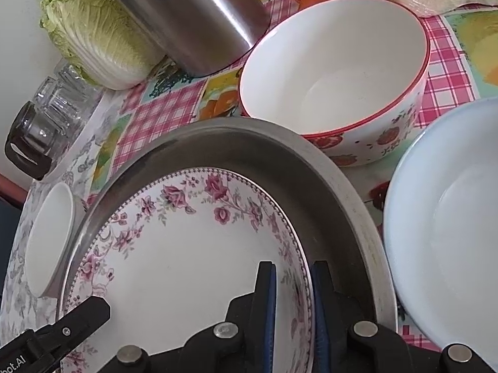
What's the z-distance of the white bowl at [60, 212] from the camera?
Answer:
24.4cm
